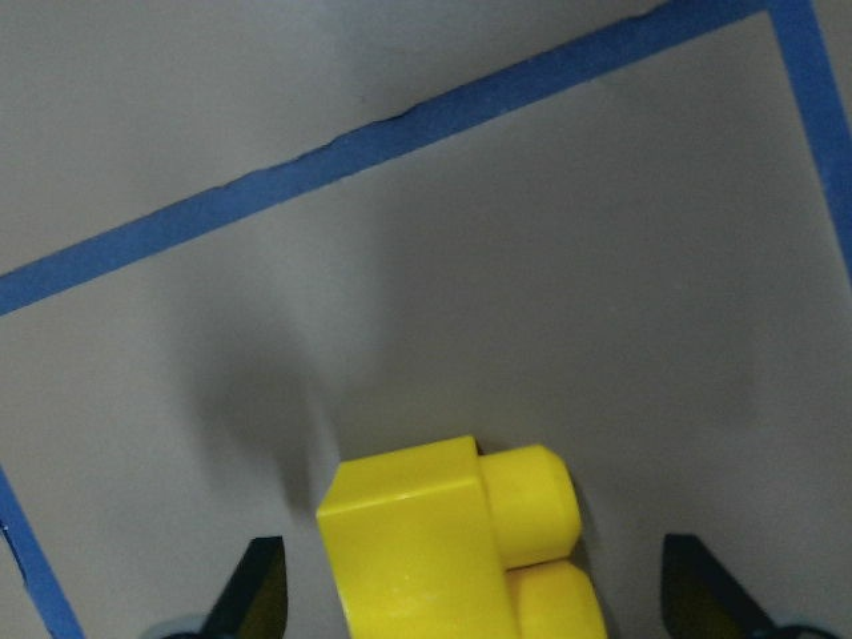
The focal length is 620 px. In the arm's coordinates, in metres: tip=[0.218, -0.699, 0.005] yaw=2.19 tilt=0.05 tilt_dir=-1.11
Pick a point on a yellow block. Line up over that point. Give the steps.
Yellow block: at (426, 546)
Where the gripper would land: (477, 543)
Gap right in the picture ≈ -0.011 m
Gap up in the picture ≈ 0.010 m
Picture right, in the arm's axes = (cos(yaw), sin(yaw)) = (cos(2.19), sin(2.19)) = (-0.580, 0.814)
Picture up, in the arm's axes = (-sin(yaw), cos(yaw)) = (-0.814, -0.580)
Move = gap right × picture right + gap up × picture up = -0.011 × (-0.580, 0.814) + 0.010 × (-0.814, -0.580) = (-0.002, -0.015) m
New position = tip + move = (0.218, -0.699) + (-0.002, -0.015) = (0.216, -0.714) m
Distance to move = √((-0.002)² + (-0.015)²) = 0.015 m
Lined up before the move (within 0.02 m)? 0.015 < 0.02, so yes
